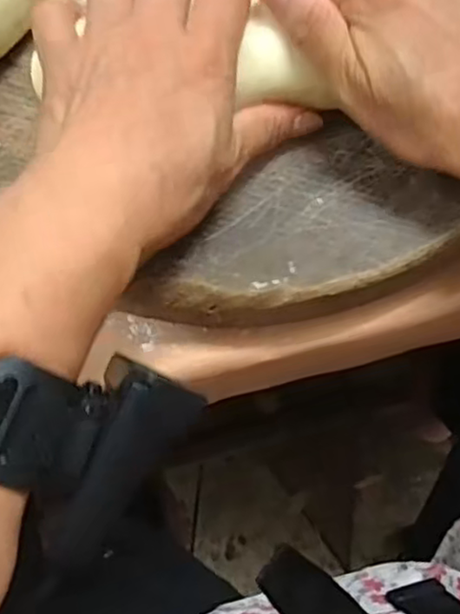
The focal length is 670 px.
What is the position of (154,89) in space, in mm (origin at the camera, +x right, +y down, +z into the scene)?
(-26, -78, 243)

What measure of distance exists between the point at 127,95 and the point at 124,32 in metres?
0.031

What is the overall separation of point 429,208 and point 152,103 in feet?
0.417

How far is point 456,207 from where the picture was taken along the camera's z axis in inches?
11.26

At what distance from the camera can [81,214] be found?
223 millimetres

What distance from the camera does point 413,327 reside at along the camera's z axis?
30.0 centimetres

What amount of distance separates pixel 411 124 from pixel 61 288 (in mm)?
140

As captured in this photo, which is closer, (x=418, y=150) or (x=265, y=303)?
(x=418, y=150)

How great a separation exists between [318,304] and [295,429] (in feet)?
2.283

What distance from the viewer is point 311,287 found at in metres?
0.278

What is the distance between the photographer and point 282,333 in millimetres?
319

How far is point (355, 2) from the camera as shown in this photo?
248mm

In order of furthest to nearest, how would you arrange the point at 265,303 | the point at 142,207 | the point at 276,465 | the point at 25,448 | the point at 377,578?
1. the point at 276,465
2. the point at 377,578
3. the point at 265,303
4. the point at 142,207
5. the point at 25,448

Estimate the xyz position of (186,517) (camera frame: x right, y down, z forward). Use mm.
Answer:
(-59, 298, 971)

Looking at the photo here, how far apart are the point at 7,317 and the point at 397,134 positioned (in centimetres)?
15.5

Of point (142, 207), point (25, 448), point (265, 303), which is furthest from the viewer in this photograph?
point (265, 303)

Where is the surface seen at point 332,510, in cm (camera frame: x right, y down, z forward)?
(15.0, 29.2, 96.6)

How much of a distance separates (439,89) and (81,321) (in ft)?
0.492

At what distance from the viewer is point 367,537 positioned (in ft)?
3.139

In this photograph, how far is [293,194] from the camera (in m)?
0.292

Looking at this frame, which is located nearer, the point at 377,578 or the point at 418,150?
the point at 418,150

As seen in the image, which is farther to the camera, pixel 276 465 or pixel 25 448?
pixel 276 465

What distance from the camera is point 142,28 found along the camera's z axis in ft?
0.838
